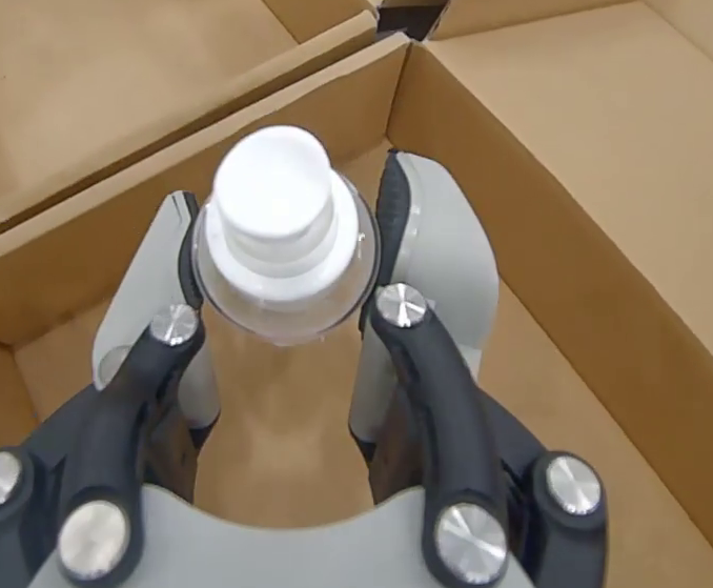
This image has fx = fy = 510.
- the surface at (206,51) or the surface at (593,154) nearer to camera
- the surface at (593,154)
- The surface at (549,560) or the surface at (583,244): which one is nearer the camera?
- the surface at (549,560)
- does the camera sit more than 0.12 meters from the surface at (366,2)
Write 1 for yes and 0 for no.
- 1
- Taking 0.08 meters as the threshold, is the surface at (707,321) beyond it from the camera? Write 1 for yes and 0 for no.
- 1
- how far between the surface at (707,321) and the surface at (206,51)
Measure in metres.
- 0.261 meters
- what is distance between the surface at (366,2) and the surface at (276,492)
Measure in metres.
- 0.205 meters
